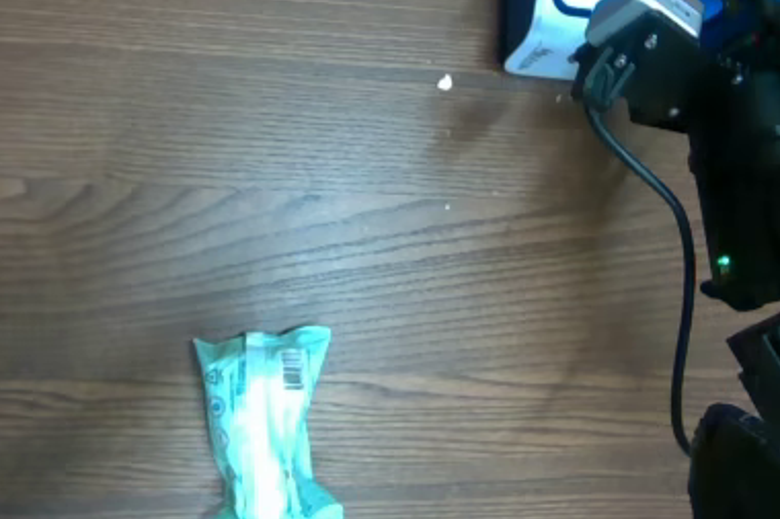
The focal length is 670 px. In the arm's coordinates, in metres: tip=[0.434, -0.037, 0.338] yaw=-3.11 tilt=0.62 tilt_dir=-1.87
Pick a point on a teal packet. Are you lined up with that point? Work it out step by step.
Teal packet: at (261, 368)
Going straight down, the gripper lands at: (209, 322)
Offset right in the image: about 0.030 m
Offset up in the image: about -0.026 m
Image right, in the arm's axes = (cos(yaw), sin(yaw)) = (cos(-3.11), sin(-3.11)) = (-1.000, -0.032)
Image up, in the arm's axes = (-sin(yaw), cos(yaw)) = (0.032, -1.000)
Move = offset right * image right + offset up * image up = 0.030 * (-1.000, -0.032) + (-0.026) * (0.032, -1.000) = (-0.031, 0.025) m
Goal = tip + move = (0.434, -0.037) + (-0.031, 0.025) = (0.403, -0.012) m
Distance to move = sqrt((-0.031)^2 + 0.025^2) = 0.040 m
Lined up (within 0.02 m)? 0.040 >= 0.02, so no
